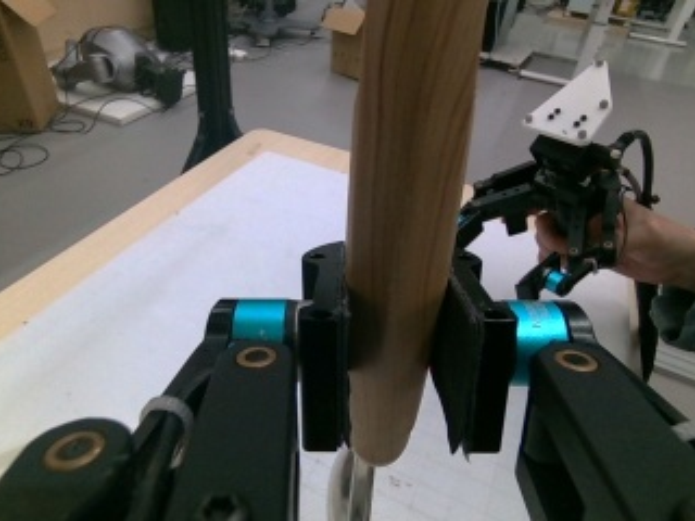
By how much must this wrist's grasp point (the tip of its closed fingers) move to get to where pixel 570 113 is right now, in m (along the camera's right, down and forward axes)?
(0.150, -0.111, 0.225)

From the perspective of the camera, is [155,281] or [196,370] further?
[155,281]

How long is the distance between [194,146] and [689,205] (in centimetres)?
206.5

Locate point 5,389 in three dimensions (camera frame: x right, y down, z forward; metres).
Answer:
(-0.262, 0.099, 0.352)

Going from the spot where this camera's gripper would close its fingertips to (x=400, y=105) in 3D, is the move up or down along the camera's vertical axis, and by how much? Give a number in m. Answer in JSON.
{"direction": "up", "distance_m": 0.030}

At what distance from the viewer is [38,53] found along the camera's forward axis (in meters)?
1.95

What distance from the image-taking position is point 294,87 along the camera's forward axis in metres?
2.70

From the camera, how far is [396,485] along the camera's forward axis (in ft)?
1.07

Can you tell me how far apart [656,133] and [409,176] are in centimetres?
322.3

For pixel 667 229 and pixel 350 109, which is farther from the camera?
pixel 350 109

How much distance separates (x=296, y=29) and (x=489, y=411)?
12.589 ft

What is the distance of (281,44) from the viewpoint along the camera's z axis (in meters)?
3.37

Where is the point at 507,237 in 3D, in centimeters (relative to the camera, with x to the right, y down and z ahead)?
(19.7, -2.8, 58.4)

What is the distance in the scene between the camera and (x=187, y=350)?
40.0cm

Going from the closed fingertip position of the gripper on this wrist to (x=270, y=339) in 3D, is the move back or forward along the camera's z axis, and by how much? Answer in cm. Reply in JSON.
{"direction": "back", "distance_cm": 3.0}

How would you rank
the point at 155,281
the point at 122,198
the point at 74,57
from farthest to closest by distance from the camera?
the point at 74,57 → the point at 122,198 → the point at 155,281

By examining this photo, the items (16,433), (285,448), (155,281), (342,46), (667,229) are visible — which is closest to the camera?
(285,448)

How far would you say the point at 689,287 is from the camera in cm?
39.4

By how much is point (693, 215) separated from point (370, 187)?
7.879 ft

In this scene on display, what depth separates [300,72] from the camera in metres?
2.94

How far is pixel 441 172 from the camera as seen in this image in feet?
0.25

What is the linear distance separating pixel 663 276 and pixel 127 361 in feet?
1.47

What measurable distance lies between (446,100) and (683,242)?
40.1 cm

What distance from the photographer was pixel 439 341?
0.09m

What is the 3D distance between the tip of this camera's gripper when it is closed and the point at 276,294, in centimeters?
36.2

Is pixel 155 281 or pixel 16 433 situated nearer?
pixel 16 433

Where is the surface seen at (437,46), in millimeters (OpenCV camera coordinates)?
(13, -31, 67)
